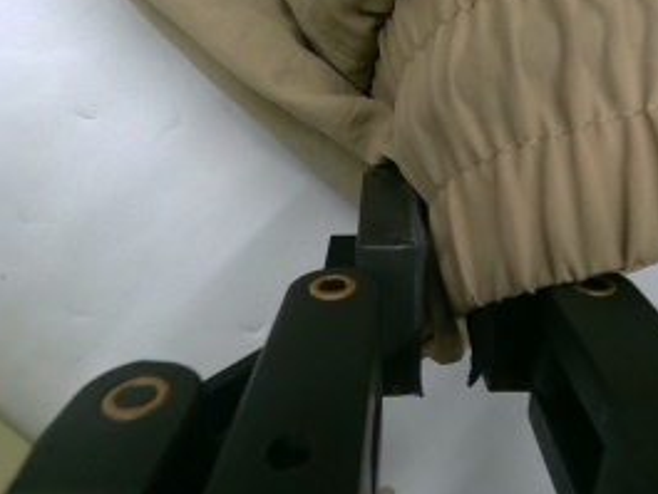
Distance, the surface at (x=276, y=48) to the surface at (x=584, y=299)?
A) 26 centimeters
B) 7 centimeters
C) 14 centimeters
D) 51 centimeters
Answer:
B) 7 centimeters
Distance, the surface at (x=180, y=137) to the surface at (x=90, y=249)?
A) 2 centimeters
B) 3 centimeters
C) 5 centimeters
Answer:
B) 3 centimeters
Distance, the surface at (x=338, y=68) to the surface at (x=120, y=224)?
A) 39 centimeters
B) 6 centimeters
C) 11 centimeters
D) 21 centimeters
Answer:
B) 6 centimeters
How far does the camera sit from the surface at (x=180, y=137)?
A) 6 centimeters
B) 12 centimeters
Answer:
B) 12 centimeters
